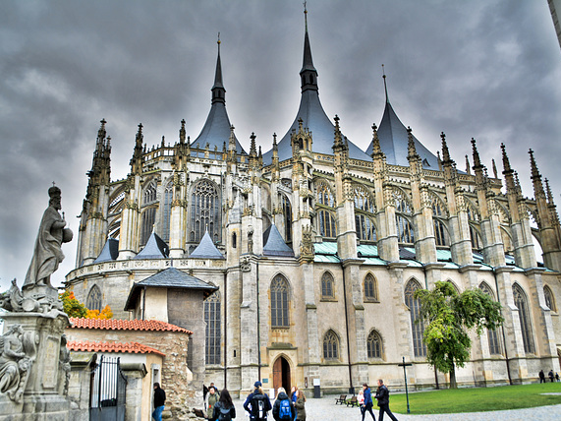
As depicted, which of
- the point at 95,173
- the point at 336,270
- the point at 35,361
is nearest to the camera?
the point at 35,361

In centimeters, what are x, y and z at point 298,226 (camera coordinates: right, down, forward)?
(120, 110, 3389)

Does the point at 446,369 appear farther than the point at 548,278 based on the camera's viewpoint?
No

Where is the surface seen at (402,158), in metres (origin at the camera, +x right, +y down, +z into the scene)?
(13.15, -5.57, 53.87)

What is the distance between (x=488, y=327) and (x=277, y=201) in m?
17.4

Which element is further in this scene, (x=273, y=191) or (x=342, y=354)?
(x=273, y=191)

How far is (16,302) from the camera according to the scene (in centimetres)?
690

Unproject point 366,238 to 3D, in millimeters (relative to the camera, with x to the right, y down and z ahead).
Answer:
(7467, 2416, 43084)

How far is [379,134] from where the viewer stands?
57190 mm

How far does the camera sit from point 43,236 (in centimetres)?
755

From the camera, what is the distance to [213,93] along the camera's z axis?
5704 cm

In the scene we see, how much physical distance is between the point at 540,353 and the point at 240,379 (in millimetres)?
24908

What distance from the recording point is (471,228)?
1908 inches

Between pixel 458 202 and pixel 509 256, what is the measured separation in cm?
1074

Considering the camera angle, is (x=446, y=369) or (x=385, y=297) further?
(x=385, y=297)

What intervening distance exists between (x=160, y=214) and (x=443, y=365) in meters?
24.7

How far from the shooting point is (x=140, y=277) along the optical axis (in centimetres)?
3176

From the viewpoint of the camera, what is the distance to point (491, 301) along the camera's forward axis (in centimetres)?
3129

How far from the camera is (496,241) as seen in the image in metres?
41.0

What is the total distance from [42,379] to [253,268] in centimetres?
2479

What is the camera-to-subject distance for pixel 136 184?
3882cm

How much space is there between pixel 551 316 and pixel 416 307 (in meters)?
14.4

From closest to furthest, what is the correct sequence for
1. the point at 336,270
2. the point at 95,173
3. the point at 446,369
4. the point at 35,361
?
the point at 35,361, the point at 446,369, the point at 336,270, the point at 95,173
